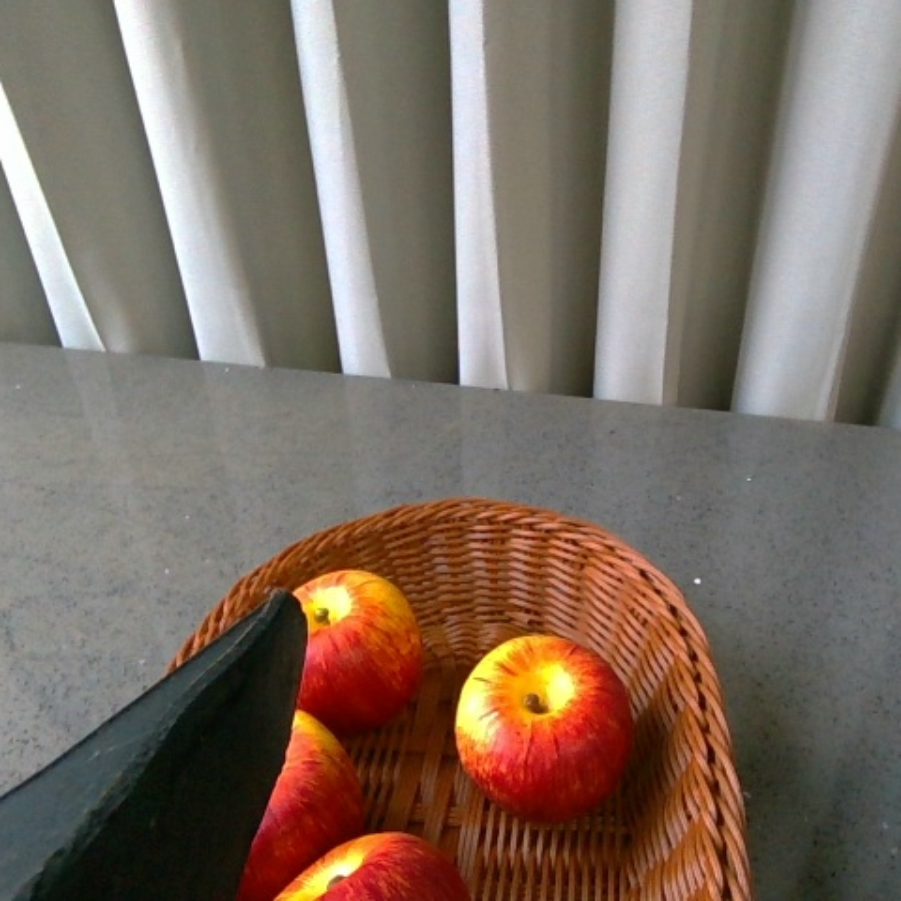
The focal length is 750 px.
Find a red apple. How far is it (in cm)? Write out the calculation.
Location: (545, 723)
Endpoints: (512, 811), (575, 644)
Size in the image = sqrt((575 - 512)^2 + (811 - 644)^2) = 178 px
Physical size: about 6.8 cm
Distance from the camera = focal length * physical size / size in the image = 750 * 6.8 / 178 = 28.7 cm
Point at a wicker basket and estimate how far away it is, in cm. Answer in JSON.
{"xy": [490, 571], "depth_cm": 42.0}
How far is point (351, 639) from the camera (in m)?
0.319
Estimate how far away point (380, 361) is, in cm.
71.8
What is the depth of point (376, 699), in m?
0.325
